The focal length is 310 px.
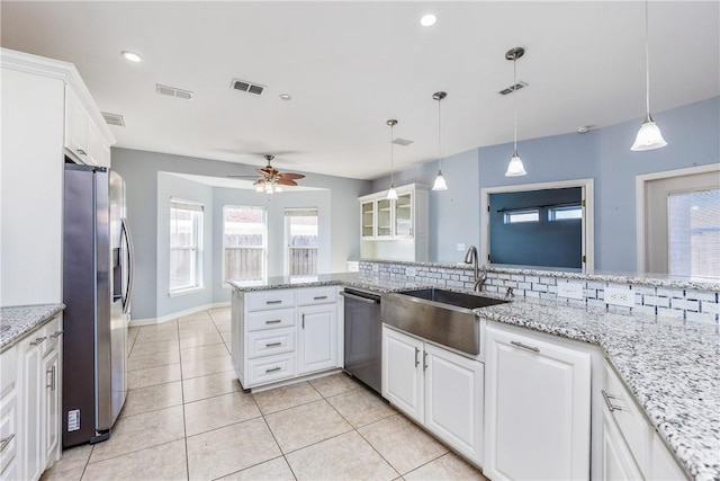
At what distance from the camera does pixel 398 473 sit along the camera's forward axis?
5.70 feet

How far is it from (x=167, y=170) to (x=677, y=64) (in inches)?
235

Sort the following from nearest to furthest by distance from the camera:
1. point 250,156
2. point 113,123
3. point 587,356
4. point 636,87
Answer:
point 587,356 < point 636,87 < point 113,123 < point 250,156

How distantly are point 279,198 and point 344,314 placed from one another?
13.3 feet

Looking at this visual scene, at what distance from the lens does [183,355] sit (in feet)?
11.6

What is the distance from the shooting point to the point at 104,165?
321cm

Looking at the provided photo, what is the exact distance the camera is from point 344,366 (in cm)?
299

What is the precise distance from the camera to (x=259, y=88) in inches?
109

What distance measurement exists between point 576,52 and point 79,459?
13.8 feet

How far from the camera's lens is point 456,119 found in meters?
3.54

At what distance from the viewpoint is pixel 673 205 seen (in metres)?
3.28

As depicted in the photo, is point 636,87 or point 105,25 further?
point 636,87

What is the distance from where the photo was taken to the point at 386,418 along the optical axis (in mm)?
2293

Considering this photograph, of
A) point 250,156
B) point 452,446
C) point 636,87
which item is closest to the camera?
point 452,446

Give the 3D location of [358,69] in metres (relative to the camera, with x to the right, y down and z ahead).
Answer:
(-0.01, -1.35, 2.45)

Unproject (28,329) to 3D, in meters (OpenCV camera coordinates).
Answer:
(-1.52, 0.41, 1.42)

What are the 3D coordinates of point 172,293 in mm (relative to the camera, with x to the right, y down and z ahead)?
(-3065, 865, 5059)

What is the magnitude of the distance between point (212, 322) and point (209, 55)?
398 centimetres

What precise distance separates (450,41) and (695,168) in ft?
9.59

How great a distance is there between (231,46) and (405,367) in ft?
8.46

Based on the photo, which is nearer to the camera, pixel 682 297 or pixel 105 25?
pixel 682 297

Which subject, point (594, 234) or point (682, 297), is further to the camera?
point (594, 234)

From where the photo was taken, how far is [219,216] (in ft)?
19.5
